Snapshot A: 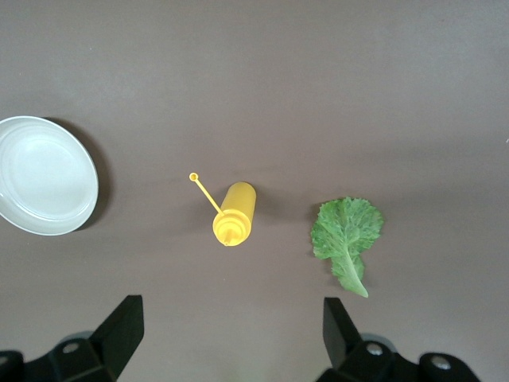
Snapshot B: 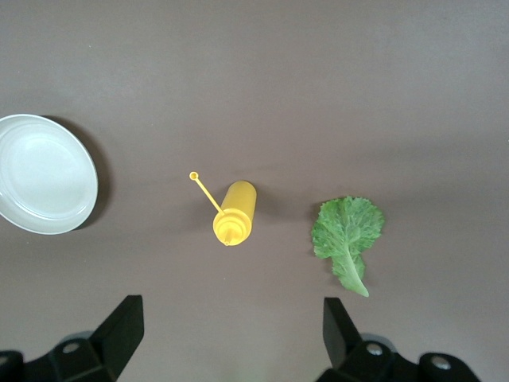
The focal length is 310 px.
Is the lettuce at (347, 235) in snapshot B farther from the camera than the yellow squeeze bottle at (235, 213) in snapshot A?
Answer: yes
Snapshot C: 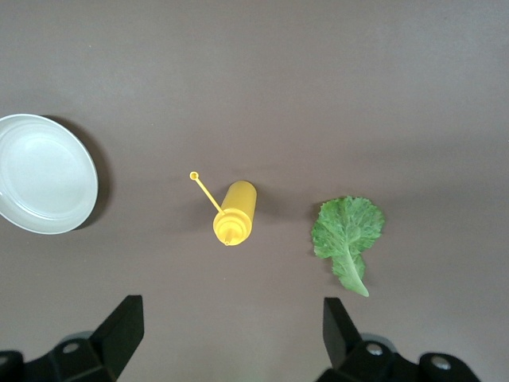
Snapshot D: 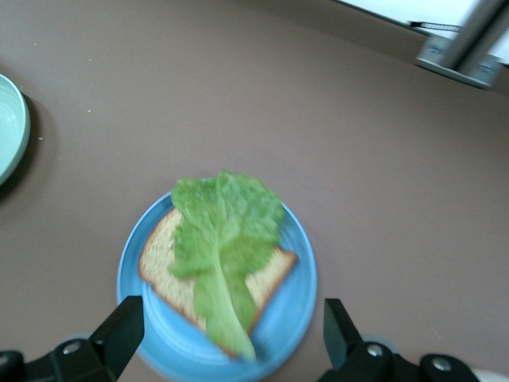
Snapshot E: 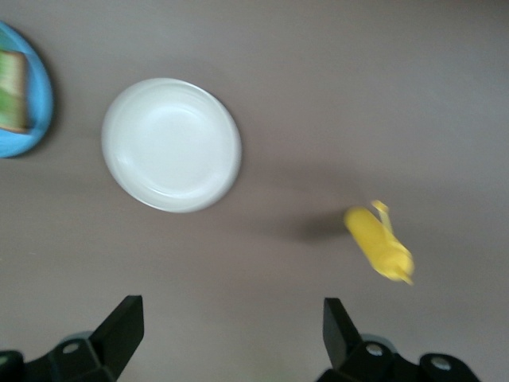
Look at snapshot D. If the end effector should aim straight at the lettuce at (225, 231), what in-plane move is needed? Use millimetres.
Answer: left 17 mm, up 10 mm
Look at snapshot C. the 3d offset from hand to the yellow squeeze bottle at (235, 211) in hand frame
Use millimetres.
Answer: left 12 mm, up 13 mm, forward 210 mm
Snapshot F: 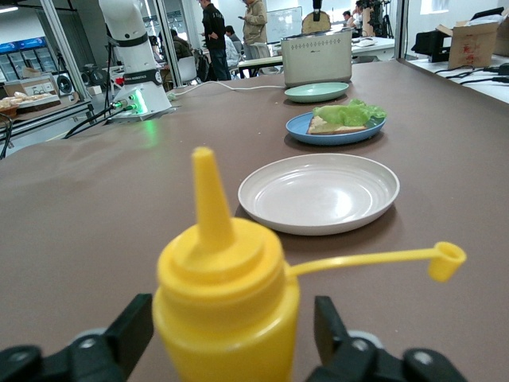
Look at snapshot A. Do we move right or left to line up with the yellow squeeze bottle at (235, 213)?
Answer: left
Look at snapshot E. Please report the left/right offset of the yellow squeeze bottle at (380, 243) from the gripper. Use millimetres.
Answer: right 177 mm
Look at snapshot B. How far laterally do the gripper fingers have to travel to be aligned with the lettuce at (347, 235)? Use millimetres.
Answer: right 160 mm
